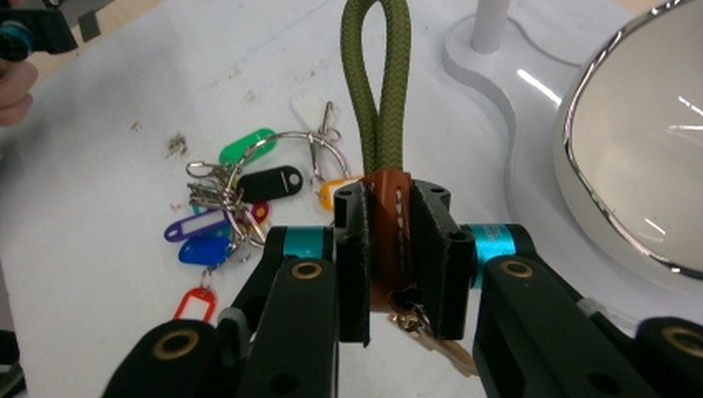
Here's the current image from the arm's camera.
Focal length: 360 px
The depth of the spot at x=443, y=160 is 24.9 cm.
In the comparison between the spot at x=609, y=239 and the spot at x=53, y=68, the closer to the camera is the spot at x=609, y=239.
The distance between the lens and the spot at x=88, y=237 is 28.2 cm.
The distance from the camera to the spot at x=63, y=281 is 27.1 cm.
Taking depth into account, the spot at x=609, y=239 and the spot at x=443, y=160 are 11.4 cm apart.
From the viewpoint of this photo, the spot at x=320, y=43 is 30.9 cm away.
